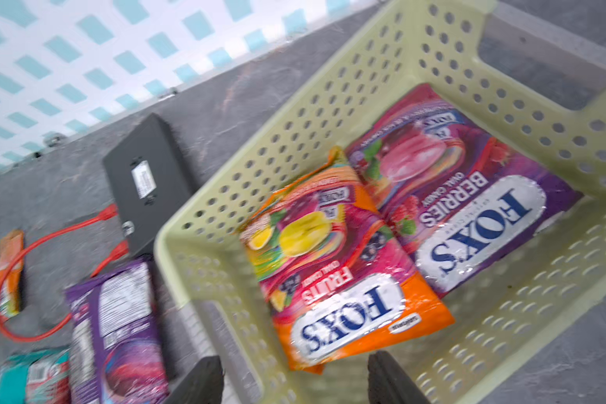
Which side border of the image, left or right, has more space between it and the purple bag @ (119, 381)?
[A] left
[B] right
[B]
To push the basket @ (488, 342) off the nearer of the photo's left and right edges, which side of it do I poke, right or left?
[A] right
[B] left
[B]
